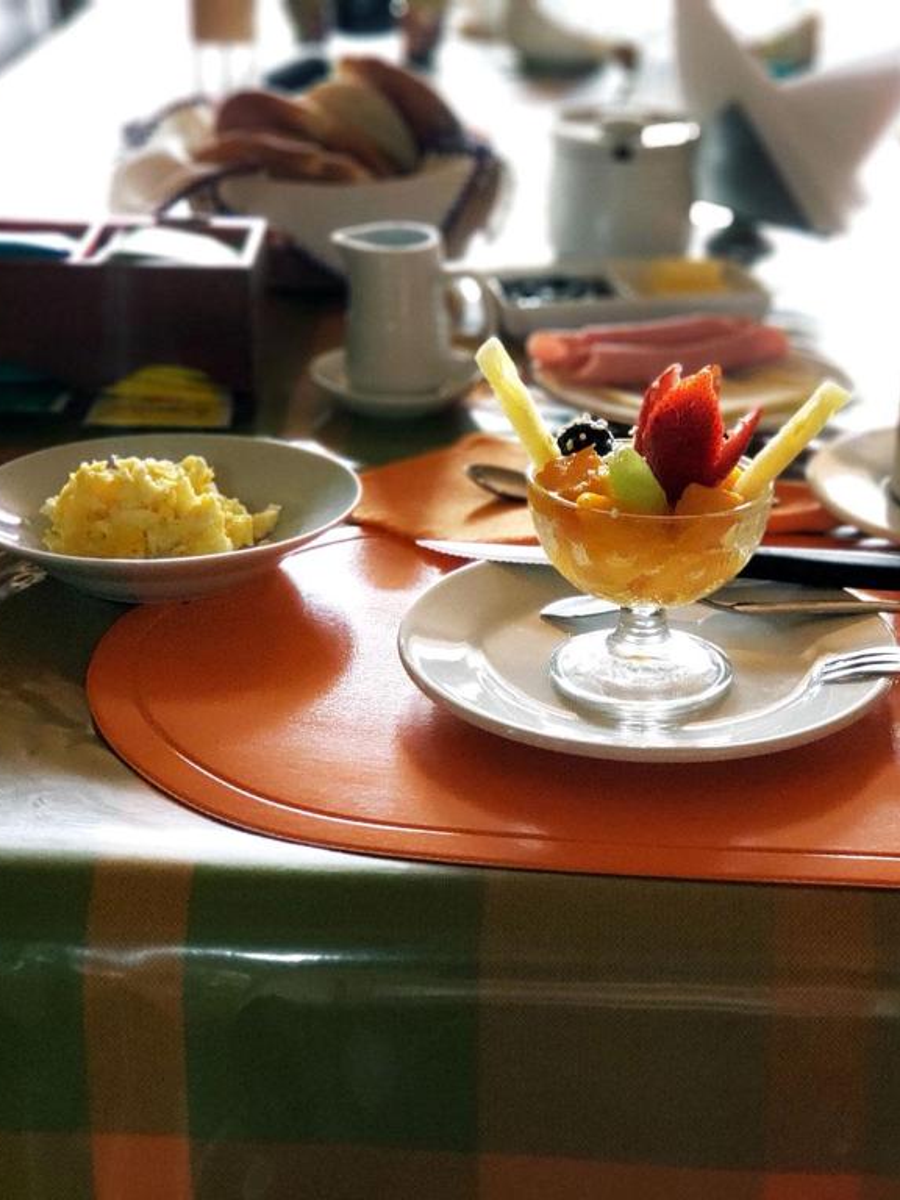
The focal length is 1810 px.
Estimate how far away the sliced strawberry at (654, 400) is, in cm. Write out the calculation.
Edge pixels: (679, 362), (634, 448)
Actual size: about 4.1 cm
Apparent size = sqrt((679 - 634)^2 + (448 - 362)^2) = 97 px
Distance from the camera = focal length * actual size / apparent size = 1810 * 4.1 / 97 = 76.5 cm
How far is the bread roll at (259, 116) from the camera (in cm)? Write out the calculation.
Edge pixels: (217, 112), (313, 120)
Actual size: about 7.6 cm
Apparent size = sqrt((313 - 217)^2 + (120 - 112)^2) = 96 px
Distance from the camera = focal length * actual size / apparent size = 1810 * 7.6 / 96 = 143.3 cm
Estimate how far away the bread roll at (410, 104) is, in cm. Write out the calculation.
Edge pixels: (352, 55), (458, 151)
Actual size: about 11.6 cm
Apparent size = sqrt((458 - 352)^2 + (151 - 55)^2) = 143 px
Distance from the camera = focal length * actual size / apparent size = 1810 * 11.6 / 143 = 146.8 cm
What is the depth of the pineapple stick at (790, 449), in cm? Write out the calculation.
Edge pixels: (840, 385), (738, 500)
Actual size: about 6.9 cm
Apparent size = sqrt((840 - 738)^2 + (500 - 385)^2) = 154 px
Distance from the camera = focal length * actual size / apparent size = 1810 * 6.9 / 154 = 81.1 cm
